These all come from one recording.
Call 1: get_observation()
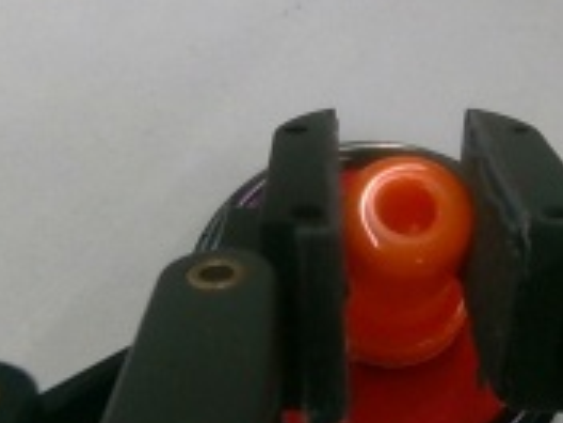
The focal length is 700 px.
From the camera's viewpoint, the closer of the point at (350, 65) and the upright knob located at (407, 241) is the upright knob located at (407, 241).
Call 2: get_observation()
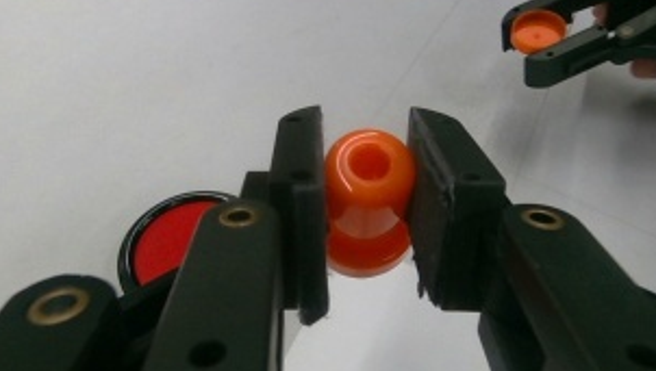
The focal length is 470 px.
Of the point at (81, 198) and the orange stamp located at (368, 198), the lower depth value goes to the orange stamp located at (368, 198).
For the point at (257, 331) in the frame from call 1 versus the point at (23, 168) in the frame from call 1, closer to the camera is the point at (257, 331) in the frame from call 1.
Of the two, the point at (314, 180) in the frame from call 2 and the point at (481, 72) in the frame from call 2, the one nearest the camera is the point at (314, 180) in the frame from call 2.
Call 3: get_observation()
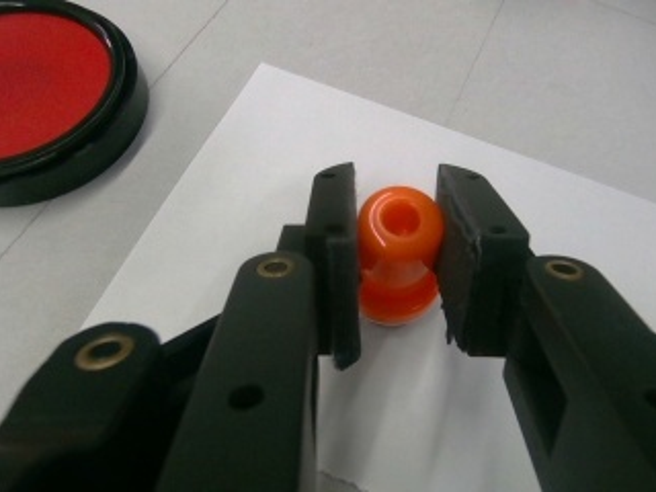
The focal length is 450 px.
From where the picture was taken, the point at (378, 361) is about eleven centimetres away.
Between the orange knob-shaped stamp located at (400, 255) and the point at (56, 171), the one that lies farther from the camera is the point at (56, 171).
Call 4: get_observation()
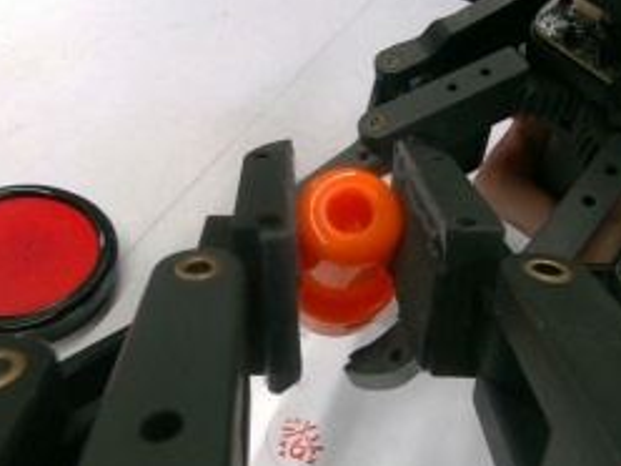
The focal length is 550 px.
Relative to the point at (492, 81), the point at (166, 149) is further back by eleven centimetres.
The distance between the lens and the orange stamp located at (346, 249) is ten centimetres.
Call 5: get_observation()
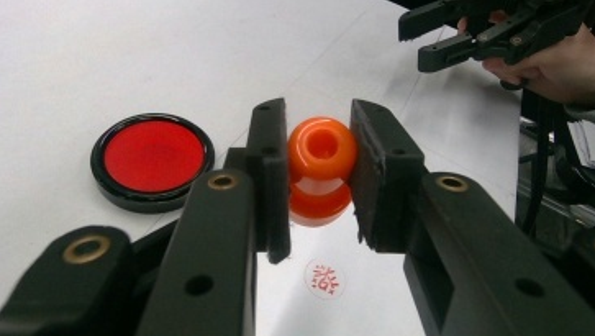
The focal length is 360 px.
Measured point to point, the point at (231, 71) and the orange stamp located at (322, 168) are twenty-two centimetres apart.
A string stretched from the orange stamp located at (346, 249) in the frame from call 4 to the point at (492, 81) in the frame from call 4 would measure eight centimetres.
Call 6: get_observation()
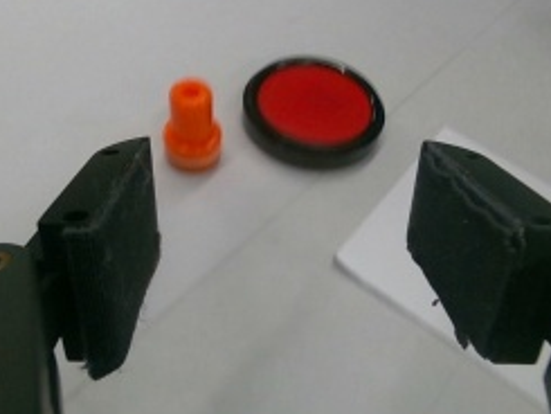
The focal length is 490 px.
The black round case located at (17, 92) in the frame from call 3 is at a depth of thirteen centimetres.
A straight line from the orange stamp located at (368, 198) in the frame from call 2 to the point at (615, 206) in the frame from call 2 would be twenty-three centimetres long.
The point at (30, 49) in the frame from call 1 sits seventeen centimetres from the camera.
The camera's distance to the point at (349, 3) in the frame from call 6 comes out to thirty-two centimetres.
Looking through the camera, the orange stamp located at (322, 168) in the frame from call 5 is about ten centimetres away.
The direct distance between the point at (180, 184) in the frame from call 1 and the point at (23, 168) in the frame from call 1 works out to three centimetres.
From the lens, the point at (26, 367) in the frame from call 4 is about six centimetres away.
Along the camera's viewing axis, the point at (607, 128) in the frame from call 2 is thirty-one centimetres out.
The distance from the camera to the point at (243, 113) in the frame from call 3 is fourteen centimetres.
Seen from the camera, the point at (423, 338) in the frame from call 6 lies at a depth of eighteen centimetres.
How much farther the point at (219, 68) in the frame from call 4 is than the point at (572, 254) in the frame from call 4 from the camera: nineteen centimetres.
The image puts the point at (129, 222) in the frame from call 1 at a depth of fourteen centimetres.
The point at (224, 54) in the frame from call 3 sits fifteen centimetres from the camera.
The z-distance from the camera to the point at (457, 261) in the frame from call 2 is eight centimetres.
